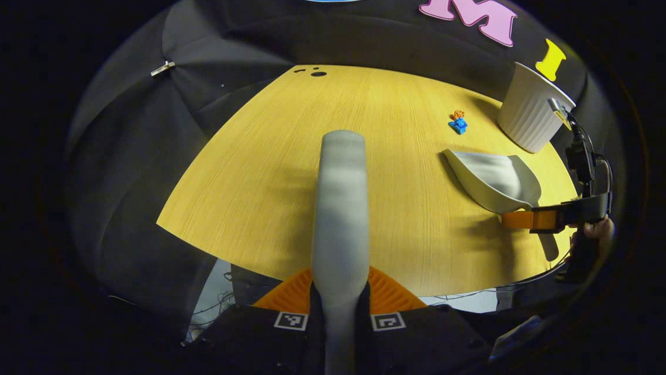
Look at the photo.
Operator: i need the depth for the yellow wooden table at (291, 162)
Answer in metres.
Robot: Depth: 0.30 m.
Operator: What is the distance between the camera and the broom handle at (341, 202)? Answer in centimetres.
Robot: Looks like 12 cm.
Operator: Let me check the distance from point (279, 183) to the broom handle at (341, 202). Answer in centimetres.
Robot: ~18 cm
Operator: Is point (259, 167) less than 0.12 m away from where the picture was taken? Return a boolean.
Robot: False
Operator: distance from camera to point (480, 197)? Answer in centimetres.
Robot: That's 23 cm.
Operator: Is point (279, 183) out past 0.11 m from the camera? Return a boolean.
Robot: True
